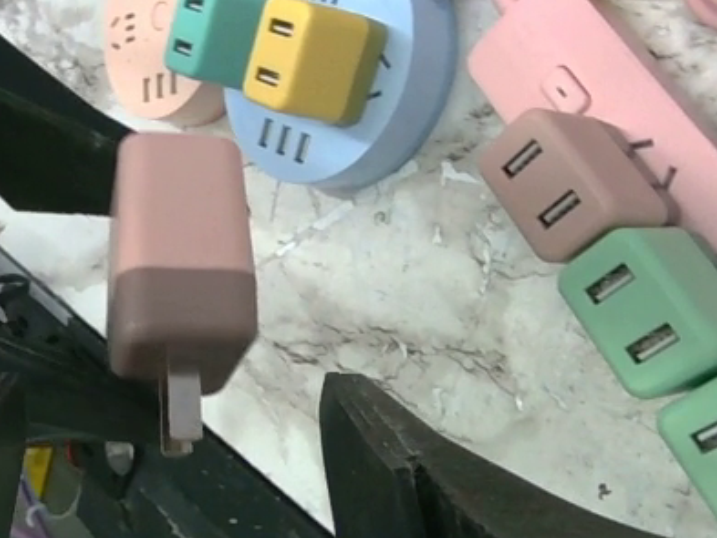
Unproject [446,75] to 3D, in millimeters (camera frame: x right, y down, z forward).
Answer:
(33, -76, 325)

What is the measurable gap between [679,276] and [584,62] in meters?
0.088

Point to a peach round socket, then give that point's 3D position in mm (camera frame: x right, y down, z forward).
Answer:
[146,19], at (-113, -134, 412)

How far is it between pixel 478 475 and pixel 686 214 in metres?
0.175

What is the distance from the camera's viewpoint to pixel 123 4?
16.75 inches

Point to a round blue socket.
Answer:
[323,155]

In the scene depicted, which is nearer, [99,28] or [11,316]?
[99,28]

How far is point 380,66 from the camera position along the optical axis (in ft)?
1.037

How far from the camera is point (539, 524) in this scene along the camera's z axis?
8.0 cm

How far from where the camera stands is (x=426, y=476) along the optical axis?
95mm

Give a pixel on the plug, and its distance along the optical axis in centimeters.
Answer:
[179, 259], 14.4 centimeters

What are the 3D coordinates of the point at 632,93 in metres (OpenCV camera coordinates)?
(0.080, -0.053, 0.258)

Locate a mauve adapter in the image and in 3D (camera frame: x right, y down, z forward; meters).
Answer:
(562, 183), at (0.052, -0.022, 0.223)

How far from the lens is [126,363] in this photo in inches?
5.77

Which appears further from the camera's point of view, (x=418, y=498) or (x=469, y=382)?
(x=469, y=382)

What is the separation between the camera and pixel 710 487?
0.201 metres

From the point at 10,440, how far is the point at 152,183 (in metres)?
0.056

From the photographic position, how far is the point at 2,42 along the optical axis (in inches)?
6.58

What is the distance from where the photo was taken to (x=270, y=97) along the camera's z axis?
0.292m

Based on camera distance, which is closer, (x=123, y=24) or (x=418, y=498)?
(x=418, y=498)

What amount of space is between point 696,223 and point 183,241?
0.162 m
